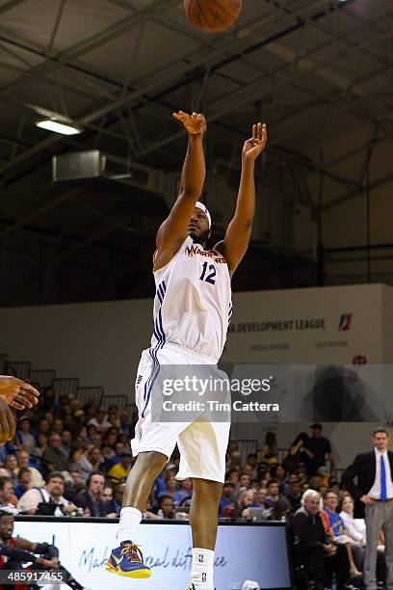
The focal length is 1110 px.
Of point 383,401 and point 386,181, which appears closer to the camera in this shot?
point 383,401

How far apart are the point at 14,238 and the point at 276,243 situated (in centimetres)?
723

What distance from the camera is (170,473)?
17578 millimetres

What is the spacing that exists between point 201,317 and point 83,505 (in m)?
8.99

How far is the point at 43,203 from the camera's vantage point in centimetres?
2775

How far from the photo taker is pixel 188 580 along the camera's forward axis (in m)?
12.0

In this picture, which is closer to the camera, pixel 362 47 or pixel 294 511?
pixel 294 511

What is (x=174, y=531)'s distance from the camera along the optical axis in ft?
40.0

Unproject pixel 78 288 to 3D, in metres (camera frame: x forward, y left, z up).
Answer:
(31.70, 3.38, 0.18)

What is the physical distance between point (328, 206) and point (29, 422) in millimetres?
12460

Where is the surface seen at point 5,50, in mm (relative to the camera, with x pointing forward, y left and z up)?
(19922, 3446, 4401)

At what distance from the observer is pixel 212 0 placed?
24.7 feet

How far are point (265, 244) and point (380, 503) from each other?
13.4 metres

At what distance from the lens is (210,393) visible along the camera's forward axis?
231 inches

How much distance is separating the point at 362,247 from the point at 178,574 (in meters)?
18.1

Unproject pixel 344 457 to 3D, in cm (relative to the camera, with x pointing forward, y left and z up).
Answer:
(2283, -305, -335)

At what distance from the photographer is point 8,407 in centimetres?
322

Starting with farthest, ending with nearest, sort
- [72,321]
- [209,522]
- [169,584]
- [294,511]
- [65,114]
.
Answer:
[72,321] > [65,114] > [294,511] > [169,584] > [209,522]

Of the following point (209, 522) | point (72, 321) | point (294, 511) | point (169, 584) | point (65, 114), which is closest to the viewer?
point (209, 522)

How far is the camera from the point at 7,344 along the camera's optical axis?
27.2 meters

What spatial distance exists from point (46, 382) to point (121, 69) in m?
8.19

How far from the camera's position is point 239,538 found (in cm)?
1302

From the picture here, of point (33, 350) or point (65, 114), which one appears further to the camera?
point (33, 350)
